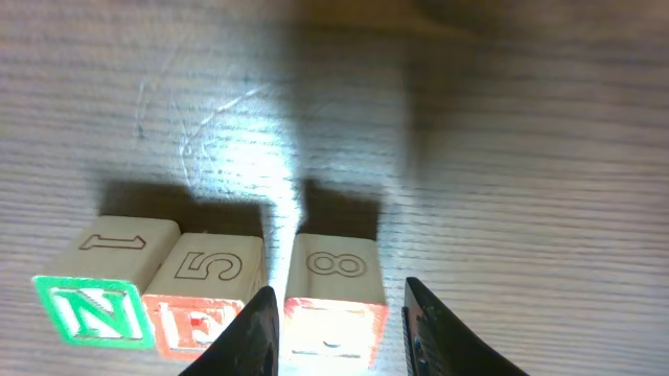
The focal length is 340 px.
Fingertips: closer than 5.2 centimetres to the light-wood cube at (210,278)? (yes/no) Yes
